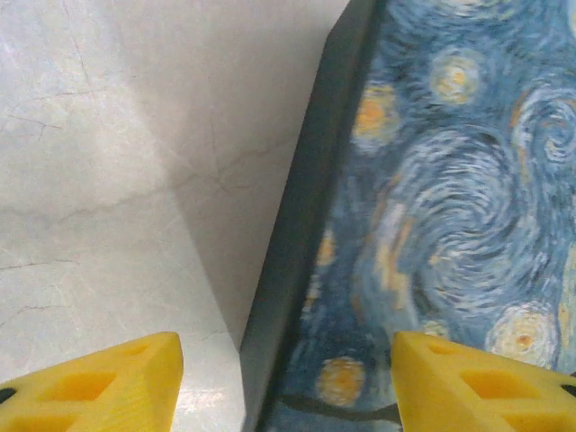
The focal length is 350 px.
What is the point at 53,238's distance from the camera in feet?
0.38

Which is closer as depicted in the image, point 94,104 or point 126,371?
point 126,371

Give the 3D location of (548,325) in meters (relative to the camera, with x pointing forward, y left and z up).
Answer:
(0.107, -0.081, -0.033)

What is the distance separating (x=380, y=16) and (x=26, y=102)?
105mm

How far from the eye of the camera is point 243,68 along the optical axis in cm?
14.2

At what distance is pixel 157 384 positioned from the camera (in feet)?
0.26

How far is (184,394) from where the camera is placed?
0.491ft

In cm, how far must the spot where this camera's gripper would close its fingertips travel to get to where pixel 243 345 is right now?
6.8

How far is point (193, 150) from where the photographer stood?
13.6 centimetres

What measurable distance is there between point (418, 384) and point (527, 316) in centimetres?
5.3

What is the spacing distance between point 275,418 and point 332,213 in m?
0.05

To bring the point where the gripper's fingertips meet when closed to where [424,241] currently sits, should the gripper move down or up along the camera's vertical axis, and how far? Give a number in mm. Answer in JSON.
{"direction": "up", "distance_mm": 29}

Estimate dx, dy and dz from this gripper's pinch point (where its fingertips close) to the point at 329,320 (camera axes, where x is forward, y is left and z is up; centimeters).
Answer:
(-0.4, -1.1, 0.9)

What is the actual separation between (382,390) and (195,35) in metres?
0.13

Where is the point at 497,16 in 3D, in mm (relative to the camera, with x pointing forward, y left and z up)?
(97, -59, 56)

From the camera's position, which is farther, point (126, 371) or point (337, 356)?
point (337, 356)

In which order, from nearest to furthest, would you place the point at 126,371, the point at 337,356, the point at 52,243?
the point at 126,371 → the point at 337,356 → the point at 52,243

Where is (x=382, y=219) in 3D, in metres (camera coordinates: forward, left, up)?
(0.092, -0.026, -0.001)

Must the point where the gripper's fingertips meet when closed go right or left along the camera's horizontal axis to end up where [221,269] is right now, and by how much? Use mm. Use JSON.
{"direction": "left", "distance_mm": 27}

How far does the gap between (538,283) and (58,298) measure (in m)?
0.15

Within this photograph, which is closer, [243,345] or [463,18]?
[463,18]

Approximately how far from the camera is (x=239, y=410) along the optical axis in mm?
167

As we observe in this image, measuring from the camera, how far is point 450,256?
9.8 centimetres

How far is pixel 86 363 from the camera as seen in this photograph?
0.07m

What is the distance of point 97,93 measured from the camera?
116 millimetres

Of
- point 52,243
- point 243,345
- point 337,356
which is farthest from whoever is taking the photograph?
point 243,345

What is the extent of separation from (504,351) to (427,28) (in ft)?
0.31
